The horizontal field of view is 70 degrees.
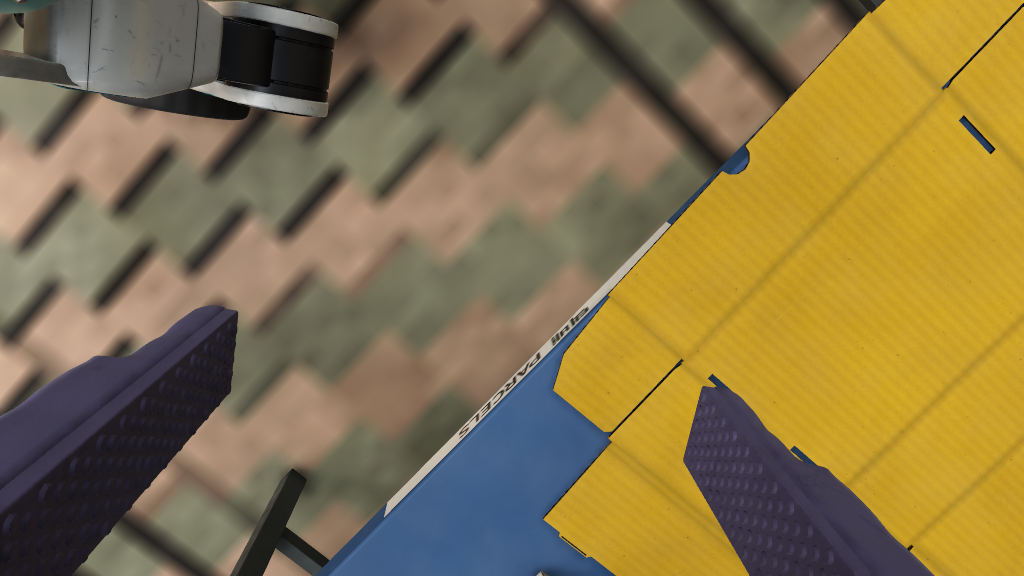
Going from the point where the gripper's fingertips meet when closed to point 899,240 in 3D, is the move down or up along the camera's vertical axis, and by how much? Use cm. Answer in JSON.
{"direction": "up", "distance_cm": 6.1}

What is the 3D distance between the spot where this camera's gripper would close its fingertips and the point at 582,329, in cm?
31.5

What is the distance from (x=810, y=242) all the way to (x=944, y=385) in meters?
0.15

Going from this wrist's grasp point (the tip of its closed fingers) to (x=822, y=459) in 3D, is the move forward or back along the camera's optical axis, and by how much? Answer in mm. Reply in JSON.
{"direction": "forward", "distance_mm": 339}

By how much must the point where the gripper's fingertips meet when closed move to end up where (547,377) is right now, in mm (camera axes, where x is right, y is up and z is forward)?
(37, -36, 317)

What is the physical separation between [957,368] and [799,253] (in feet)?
0.49

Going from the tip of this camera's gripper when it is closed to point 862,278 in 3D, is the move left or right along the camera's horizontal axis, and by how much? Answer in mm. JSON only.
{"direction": "right", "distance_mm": 256}

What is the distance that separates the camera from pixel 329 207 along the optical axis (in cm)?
126.2

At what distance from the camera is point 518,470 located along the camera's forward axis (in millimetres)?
539

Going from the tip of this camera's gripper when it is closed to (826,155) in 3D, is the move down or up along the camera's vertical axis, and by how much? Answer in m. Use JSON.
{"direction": "up", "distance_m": 0.116}

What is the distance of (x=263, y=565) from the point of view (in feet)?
3.66

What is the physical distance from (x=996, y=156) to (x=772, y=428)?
0.782 ft

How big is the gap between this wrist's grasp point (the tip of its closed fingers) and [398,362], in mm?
1150

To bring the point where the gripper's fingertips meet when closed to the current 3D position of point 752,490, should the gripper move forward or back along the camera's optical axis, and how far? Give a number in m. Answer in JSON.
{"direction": "back", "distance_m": 0.040}

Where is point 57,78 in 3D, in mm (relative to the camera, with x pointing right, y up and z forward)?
(-406, 187, 657)

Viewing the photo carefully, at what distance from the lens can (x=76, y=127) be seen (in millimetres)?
1213

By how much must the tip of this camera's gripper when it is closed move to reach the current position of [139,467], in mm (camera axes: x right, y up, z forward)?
(-61, -7, -63)

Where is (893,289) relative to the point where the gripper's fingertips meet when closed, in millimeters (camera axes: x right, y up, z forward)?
(279, 27, 309)

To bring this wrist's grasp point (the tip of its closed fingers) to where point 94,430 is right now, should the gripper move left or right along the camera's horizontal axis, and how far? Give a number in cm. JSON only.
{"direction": "left", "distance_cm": 5.8}

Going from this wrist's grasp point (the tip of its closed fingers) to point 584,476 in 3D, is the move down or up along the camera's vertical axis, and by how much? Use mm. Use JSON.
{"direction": "down", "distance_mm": 110}
